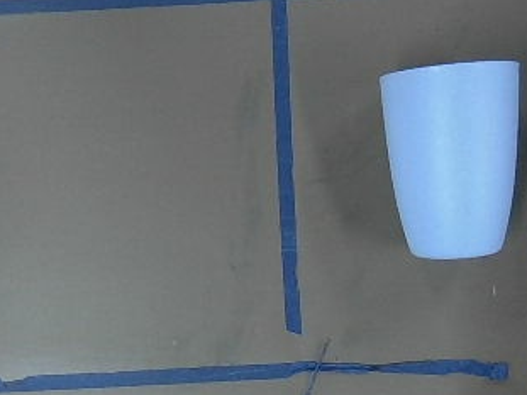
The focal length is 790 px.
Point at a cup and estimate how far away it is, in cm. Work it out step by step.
Position in the image: (448, 114)
Endpoints: (449, 65), (465, 256)
Size in pixels = √((465 - 449)² + (256 - 65)²) = 192 px
Real size ≈ 10.6 cm
Distance = focal length · real size / size in pixels = 790 · 10.6 / 192 = 43.6 cm
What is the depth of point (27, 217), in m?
0.50
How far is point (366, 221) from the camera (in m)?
0.50
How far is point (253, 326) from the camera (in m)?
0.51
